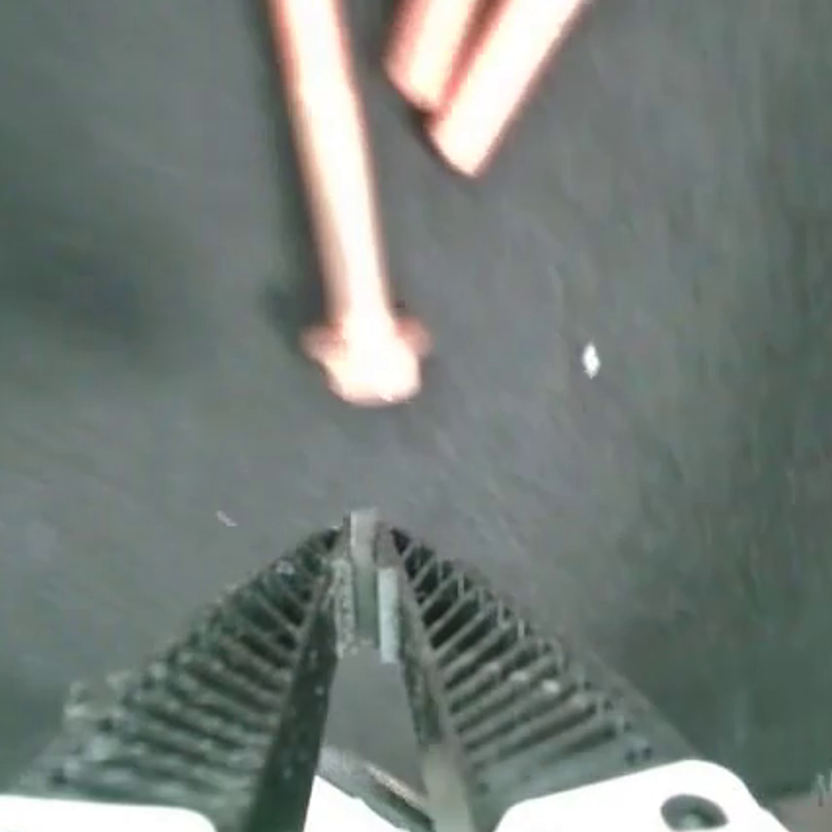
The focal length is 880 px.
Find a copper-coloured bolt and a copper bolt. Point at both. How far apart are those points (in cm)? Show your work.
Copper-coloured bolt: at (439, 8), depth ≈ 13.8 cm
Copper bolt: at (538, 4), depth ≈ 14.0 cm
Offset across the image ≈ 1.6 cm
Depth offset = 14.0 − 13.8 = 0.2 cm
Distance = √(offset across the image² + depth offset²) = √(1.6² + 0.2²) = 1.6 cm
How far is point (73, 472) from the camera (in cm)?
17.5
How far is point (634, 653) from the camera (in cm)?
19.7
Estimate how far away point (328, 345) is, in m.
0.162
